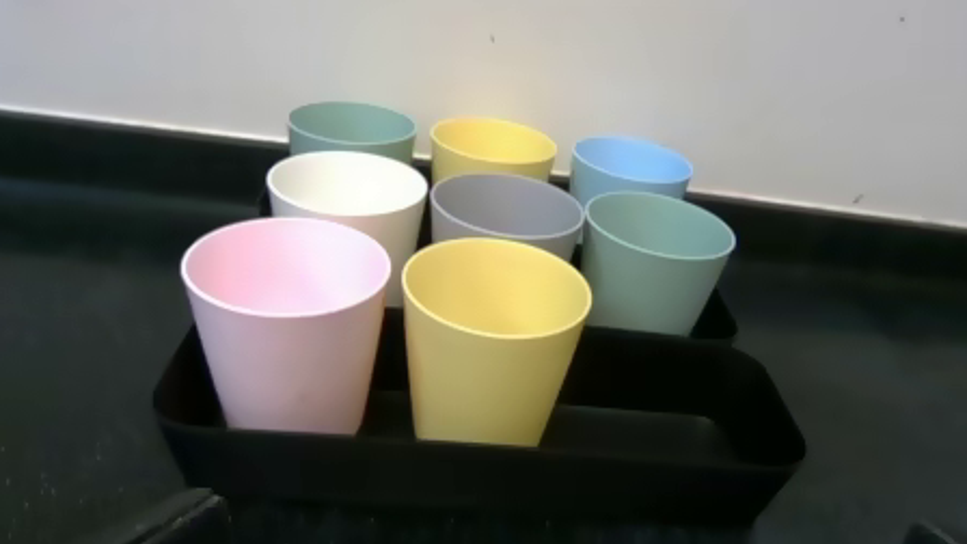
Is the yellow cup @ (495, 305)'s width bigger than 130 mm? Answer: no
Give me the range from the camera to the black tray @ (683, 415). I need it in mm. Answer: about 357 mm
